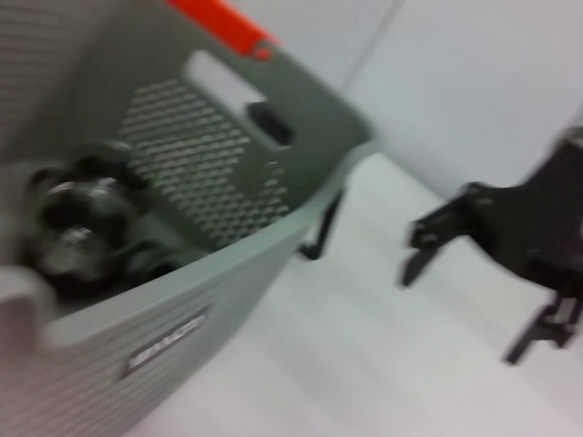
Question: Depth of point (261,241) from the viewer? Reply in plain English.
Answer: The estimated depth of point (261,241) from the camera is 27.0 cm.

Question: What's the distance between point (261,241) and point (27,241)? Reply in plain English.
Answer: Point (261,241) and point (27,241) sit about 18.5 cm from each other.

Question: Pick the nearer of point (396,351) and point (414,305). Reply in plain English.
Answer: Measured from the camera, the closer of point (396,351) and point (414,305) is point (396,351).

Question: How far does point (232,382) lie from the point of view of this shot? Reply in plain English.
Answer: The estimated depth of point (232,382) from the camera is 40.5 cm.

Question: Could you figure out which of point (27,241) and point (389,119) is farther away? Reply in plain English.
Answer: Between point (27,241) and point (389,119), the object deeper in the scene is point (389,119).

